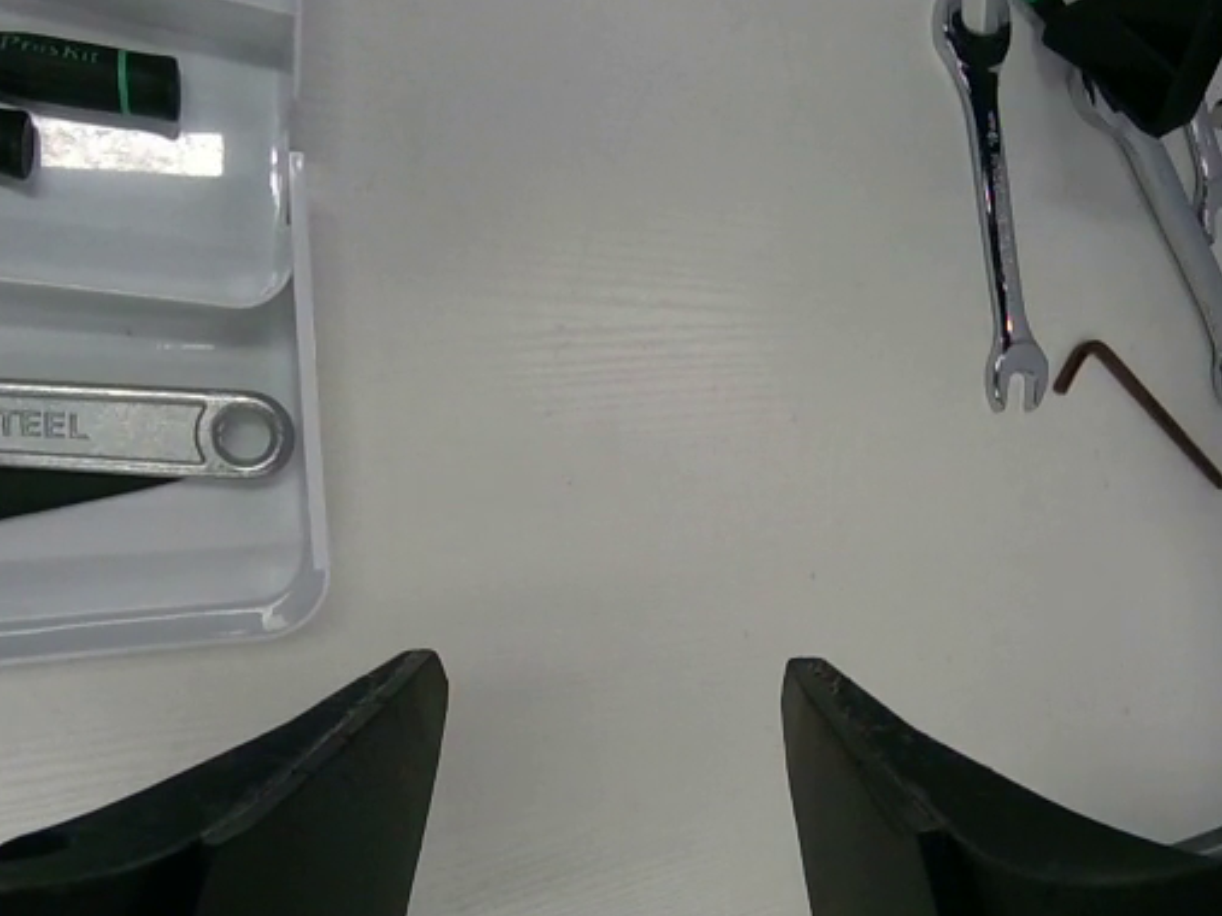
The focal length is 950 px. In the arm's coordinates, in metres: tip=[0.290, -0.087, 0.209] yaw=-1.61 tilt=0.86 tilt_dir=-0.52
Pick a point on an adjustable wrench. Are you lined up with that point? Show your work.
Adjustable wrench: at (107, 427)
Going straight down, the gripper lands at: (368, 542)
Gap right in the image ≈ -0.075 m
Gap up in the image ≈ 0.038 m
Image right, in the arm's axes = (cos(yaw), sin(yaw)) = (cos(-1.61), sin(-1.61)) = (-0.039, -0.999)
Image up, in the arm's axes = (-sin(yaw), cos(yaw)) = (0.999, -0.039)
Move = gap right × image right + gap up × image up = -0.075 × (-0.039, -0.999) + 0.038 × (0.999, -0.039) = (0.041, 0.073) m
Target = tip + move = (0.290, -0.087) + (0.041, 0.073) = (0.331, -0.014) m
Distance to move = √(0.041² + 0.073²) = 0.084 m
Lined up (within 0.02 m)? 0.084 ≥ 0.02, so no
